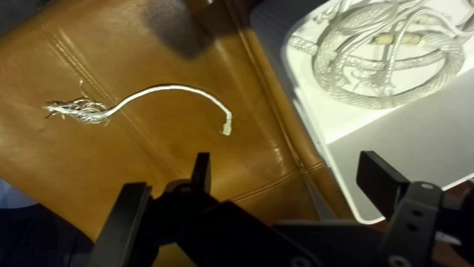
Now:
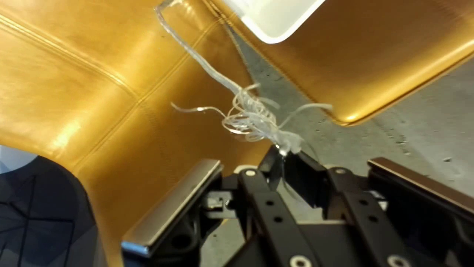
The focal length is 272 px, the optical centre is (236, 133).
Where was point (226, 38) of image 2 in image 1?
[304, 188]
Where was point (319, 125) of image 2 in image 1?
out of view
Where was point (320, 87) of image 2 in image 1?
out of view
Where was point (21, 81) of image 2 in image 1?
[113, 171]
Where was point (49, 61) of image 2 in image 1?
[146, 162]
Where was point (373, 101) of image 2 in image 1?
out of view
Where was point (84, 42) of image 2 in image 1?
[182, 156]
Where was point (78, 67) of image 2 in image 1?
[165, 173]
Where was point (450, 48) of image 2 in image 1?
out of view
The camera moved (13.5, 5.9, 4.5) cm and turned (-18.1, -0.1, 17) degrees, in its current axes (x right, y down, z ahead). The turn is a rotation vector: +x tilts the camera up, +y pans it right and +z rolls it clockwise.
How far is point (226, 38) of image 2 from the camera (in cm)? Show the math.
Match in image 1: (304, 188)
Lens distortion: small
Corrected for the turn = (304, 188) rotated by (18.1, 0.1, -17) degrees = (305, 80)
Shift in x = 305 − 226 = 79 px
Pixels from centre = 305 − 236 = 69 px
Depth = (focal length × move right − pixels from centre × move ahead) ÷ shift = (272 × 13.5 − 69 × 4.5) ÷ 79 = (3672 − 310.5) ÷ 79 = 3361.5 ÷ 79 = 42.6 cm
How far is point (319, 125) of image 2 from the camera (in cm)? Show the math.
Match in image 1: out of view, so can't triangulate
Depth ≈ 46.6 cm
